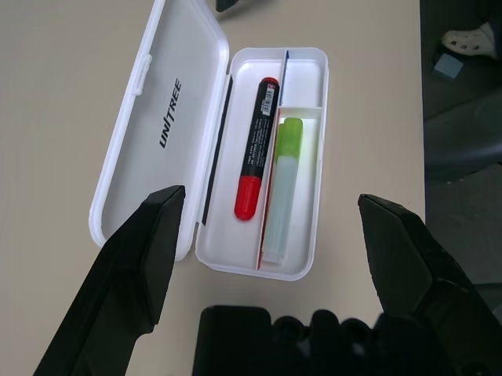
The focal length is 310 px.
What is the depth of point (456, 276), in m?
0.073
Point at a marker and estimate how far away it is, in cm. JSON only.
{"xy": [256, 149], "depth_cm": 24.6}
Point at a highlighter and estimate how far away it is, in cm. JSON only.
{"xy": [285, 189], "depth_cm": 23.0}
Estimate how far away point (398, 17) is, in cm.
27.8
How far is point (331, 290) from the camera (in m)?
0.217
